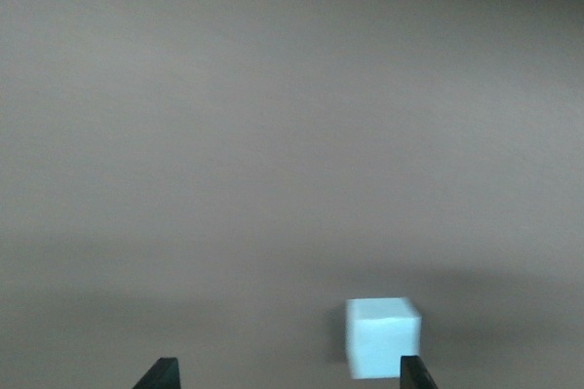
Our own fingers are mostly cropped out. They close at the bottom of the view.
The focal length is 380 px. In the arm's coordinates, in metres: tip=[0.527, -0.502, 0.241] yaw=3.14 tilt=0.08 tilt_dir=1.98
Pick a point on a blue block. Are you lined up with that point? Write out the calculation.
Blue block: at (383, 336)
Spot straight below the gripper: (297, 259)
Offset right in the image: about 0.080 m
Offset up in the image: about -0.064 m
Image right, in the arm's axes = (cos(yaw), sin(yaw)) = (cos(3.14), sin(3.14)) = (-1.000, 0.002)
Image up, in the arm's axes = (-sin(yaw), cos(yaw)) = (-0.002, -1.000)
Move = offset right * image right + offset up * image up = 0.080 * (-1.000, 0.002) + (-0.064) * (-0.002, -1.000) = (-0.080, 0.064) m
Goal = tip + move = (0.527, -0.502) + (-0.080, 0.064) = (0.447, -0.438) m
Length of the move = sqrt((-0.080)^2 + 0.064^2) = 0.102 m
Lined up (within 0.02 m)? 0.102 >= 0.02, so no
